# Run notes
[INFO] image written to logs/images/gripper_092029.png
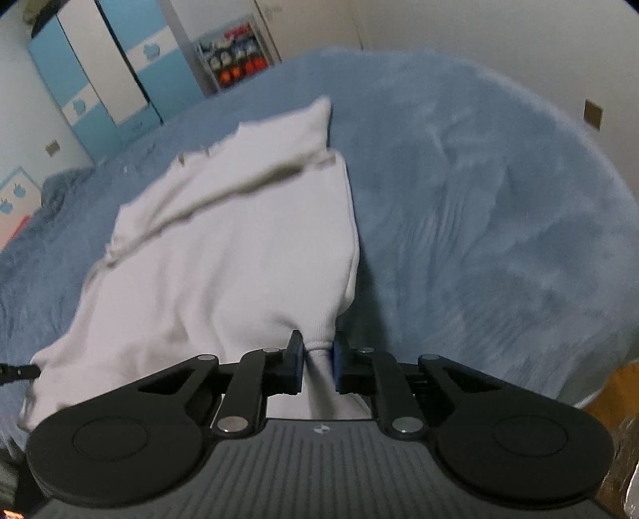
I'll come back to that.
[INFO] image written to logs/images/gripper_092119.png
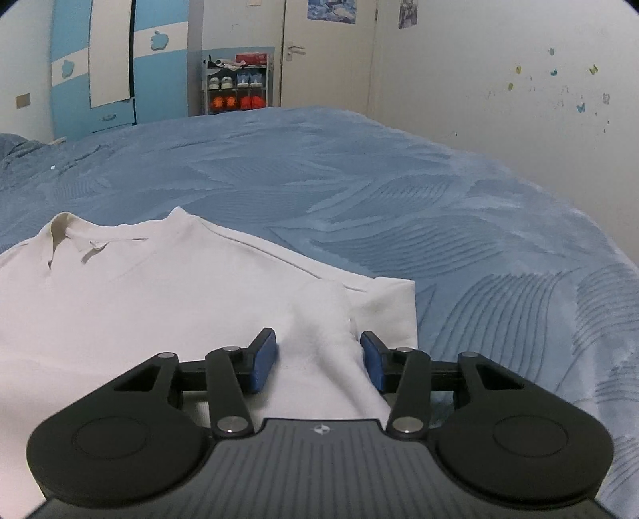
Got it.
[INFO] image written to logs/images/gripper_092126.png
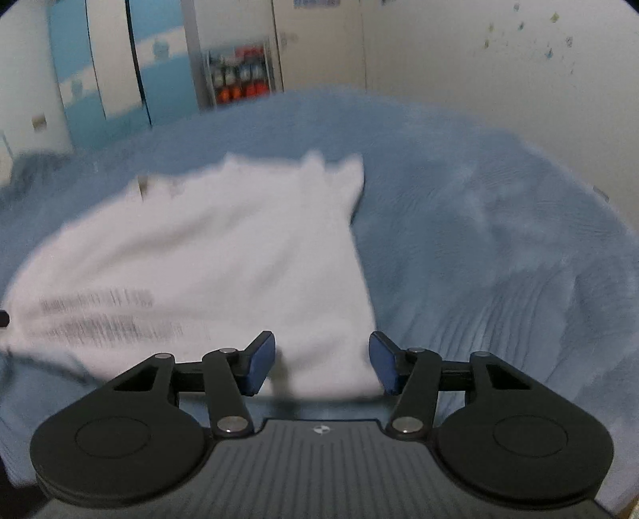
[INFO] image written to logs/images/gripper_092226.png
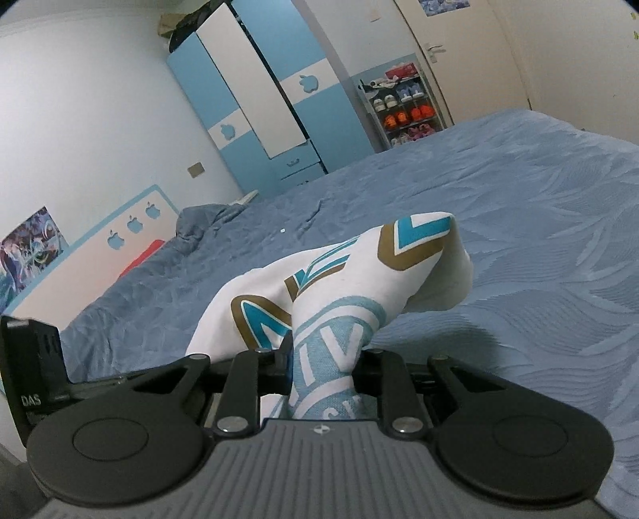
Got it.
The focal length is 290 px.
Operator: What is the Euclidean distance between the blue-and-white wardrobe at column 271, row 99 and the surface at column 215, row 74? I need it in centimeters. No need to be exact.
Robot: 56
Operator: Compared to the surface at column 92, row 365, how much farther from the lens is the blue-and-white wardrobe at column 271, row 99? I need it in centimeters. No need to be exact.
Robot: 127
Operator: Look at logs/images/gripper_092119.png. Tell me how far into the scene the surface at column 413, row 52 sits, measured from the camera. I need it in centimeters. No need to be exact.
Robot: 160
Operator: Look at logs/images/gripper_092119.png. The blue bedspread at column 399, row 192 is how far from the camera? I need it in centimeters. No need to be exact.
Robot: 28
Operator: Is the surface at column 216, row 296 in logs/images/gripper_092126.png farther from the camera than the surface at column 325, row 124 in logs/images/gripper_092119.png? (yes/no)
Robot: no
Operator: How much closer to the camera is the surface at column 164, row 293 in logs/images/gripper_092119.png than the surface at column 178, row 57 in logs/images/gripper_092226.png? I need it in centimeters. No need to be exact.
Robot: 174
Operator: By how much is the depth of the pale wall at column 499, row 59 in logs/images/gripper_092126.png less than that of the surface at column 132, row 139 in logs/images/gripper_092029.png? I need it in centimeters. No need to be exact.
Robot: 97
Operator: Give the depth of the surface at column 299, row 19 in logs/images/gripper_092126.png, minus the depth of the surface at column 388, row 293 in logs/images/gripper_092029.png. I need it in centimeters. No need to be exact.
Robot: 165
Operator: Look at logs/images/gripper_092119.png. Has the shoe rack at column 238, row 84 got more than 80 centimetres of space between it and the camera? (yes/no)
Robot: yes
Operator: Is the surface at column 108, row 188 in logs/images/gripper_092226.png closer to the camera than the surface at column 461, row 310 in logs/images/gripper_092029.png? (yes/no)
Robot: no
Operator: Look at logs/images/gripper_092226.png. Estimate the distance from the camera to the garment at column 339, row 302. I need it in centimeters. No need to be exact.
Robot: 11
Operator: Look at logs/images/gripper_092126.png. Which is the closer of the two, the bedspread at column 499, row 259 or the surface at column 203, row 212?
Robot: bedspread at column 499, row 259
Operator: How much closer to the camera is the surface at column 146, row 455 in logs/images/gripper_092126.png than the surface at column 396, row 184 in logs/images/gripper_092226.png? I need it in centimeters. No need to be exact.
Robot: 72
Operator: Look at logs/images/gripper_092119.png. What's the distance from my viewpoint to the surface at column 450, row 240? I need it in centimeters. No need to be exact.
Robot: 21
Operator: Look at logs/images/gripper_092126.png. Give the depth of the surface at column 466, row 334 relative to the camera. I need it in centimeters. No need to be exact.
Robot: 18
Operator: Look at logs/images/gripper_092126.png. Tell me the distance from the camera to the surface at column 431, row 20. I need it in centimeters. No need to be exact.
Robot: 127
